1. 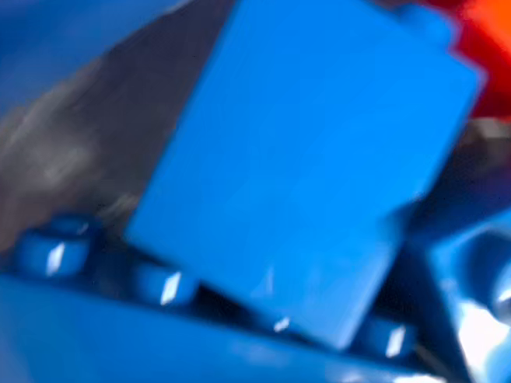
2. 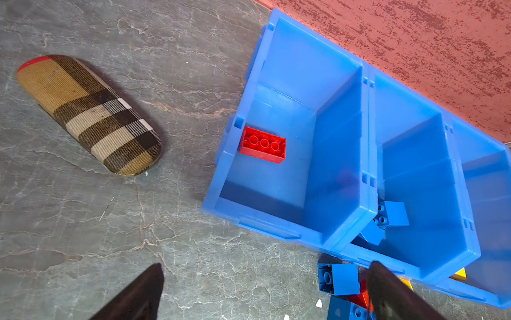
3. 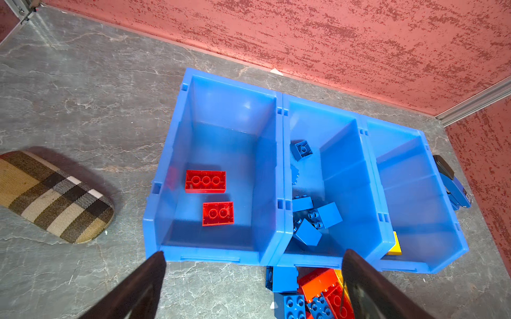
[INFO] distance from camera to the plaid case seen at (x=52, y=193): 0.226 m
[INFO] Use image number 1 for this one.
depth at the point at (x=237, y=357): 0.067 m
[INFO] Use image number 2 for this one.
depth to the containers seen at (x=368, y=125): 0.244 m
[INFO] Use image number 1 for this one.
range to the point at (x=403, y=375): 0.070 m
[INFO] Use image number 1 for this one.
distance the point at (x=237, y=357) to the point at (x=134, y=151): 0.042 m
